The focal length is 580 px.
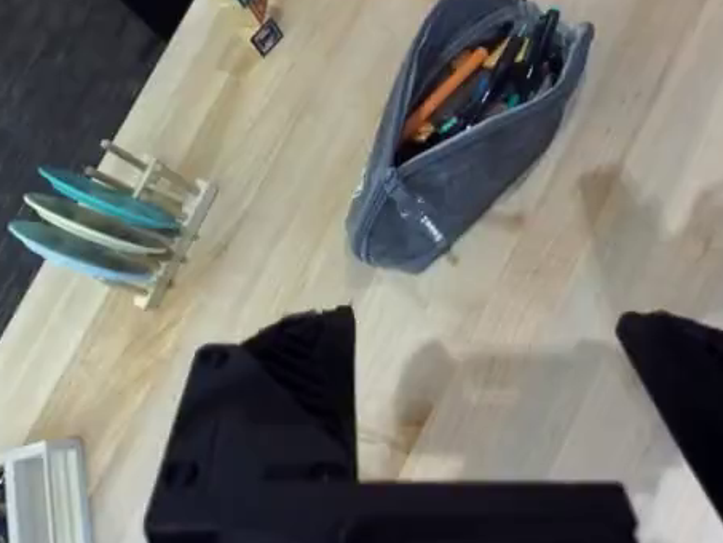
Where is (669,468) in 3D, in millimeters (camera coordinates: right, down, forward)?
(204, 131, 386)

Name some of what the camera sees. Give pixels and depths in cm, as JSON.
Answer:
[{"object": "bag", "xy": [468, 138], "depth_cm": 38.5}, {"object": "pens", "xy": [455, 85], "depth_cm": 45.4}]

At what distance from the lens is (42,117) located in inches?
72.48

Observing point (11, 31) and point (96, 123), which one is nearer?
point (96, 123)

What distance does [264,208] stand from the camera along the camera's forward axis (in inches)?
20.52

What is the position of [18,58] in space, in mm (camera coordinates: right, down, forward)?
(-1145, -711, 1937)

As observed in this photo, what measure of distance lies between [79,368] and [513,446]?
1.283 feet

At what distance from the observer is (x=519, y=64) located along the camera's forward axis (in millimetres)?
446

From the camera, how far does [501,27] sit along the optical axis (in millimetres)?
464

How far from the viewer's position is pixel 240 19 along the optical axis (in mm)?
527

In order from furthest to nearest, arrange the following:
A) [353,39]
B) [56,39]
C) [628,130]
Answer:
[56,39], [353,39], [628,130]

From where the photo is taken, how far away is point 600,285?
1.396ft

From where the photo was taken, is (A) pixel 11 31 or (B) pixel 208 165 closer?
(B) pixel 208 165

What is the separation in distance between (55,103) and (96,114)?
0.18 meters

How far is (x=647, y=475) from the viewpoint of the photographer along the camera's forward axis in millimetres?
388

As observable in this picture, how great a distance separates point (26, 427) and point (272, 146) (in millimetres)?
347

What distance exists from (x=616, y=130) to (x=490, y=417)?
0.785 ft

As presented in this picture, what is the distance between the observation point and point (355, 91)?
0.52 meters
